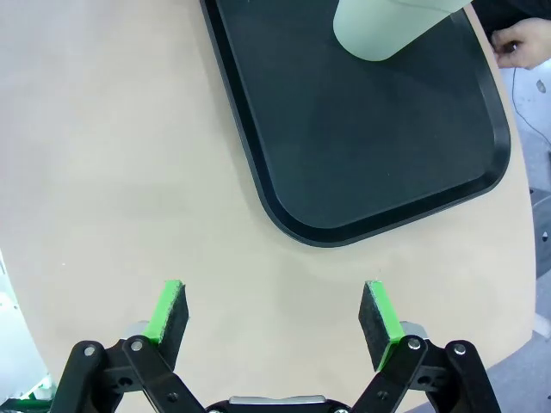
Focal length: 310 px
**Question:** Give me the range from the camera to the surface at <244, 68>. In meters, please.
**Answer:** 0.250 meters

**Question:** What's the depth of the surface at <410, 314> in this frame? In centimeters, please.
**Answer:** 27.8 centimeters

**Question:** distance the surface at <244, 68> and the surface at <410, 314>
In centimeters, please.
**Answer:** 28.0 centimeters

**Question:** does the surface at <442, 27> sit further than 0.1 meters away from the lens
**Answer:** yes

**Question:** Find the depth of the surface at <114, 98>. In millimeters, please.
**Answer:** 251 millimeters

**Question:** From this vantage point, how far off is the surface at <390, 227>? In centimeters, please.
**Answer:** 25.6 centimeters

